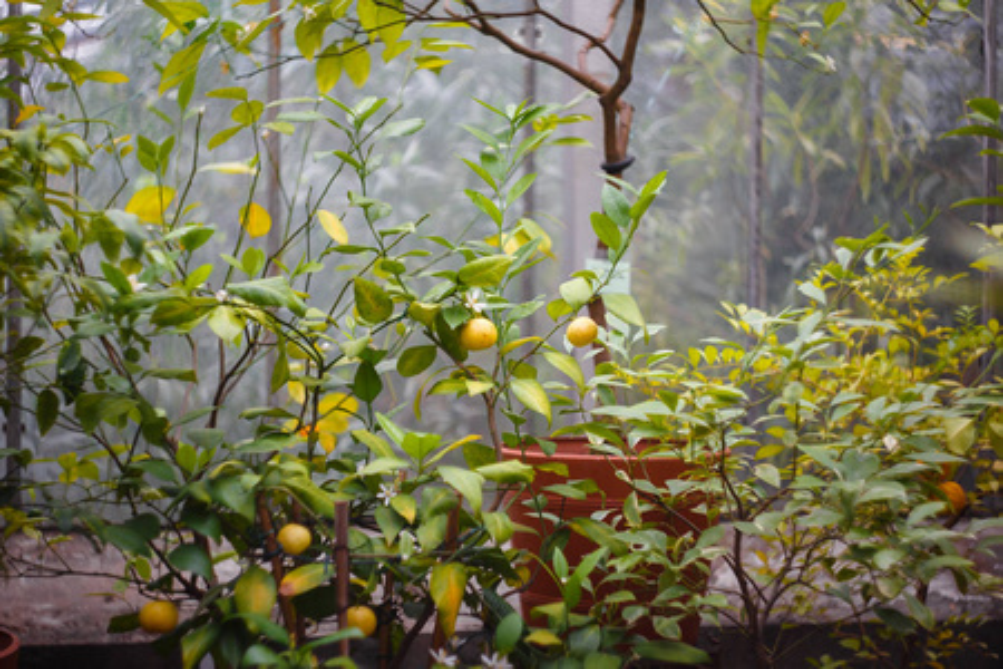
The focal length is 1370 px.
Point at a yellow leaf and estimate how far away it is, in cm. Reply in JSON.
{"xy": [449, 594], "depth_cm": 156.3}
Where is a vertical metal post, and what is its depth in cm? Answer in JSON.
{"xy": [754, 177], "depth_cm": 285.9}
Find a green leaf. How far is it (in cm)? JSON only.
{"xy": [270, 293], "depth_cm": 150.9}
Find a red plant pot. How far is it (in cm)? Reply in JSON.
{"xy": [587, 509], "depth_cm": 195.2}
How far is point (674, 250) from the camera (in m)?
2.855
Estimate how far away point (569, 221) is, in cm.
280.4
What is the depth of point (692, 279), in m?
2.855
